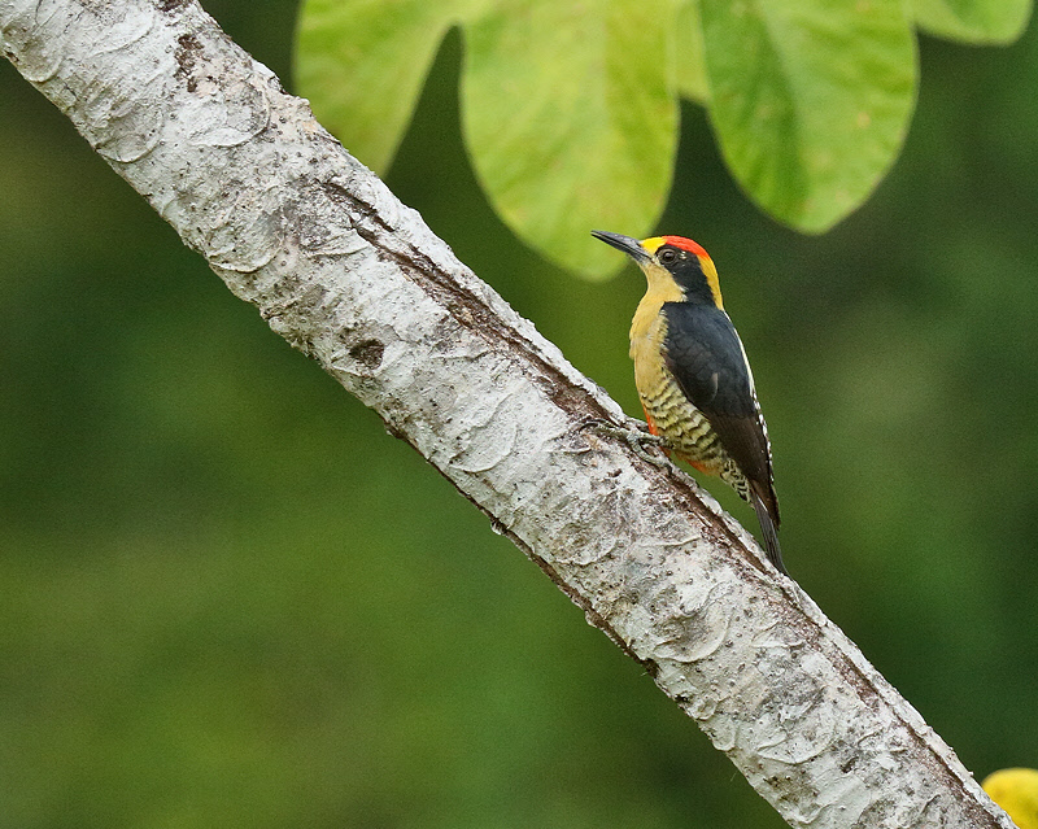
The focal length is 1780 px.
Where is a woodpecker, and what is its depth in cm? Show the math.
Pixel: (698, 374)
Endpoints: (646, 239), (781, 571)
Size in pixels = sqrt((781 - 646)**2 + (571 - 239)**2) = 358 px
Physical size ~ 15.7 cm
Distance from the camera = focal length * physical size / size in pixels = 1780 * 15.7 / 358 = 78.1 cm
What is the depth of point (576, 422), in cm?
65.8
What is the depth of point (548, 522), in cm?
65.3
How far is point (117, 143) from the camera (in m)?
0.643
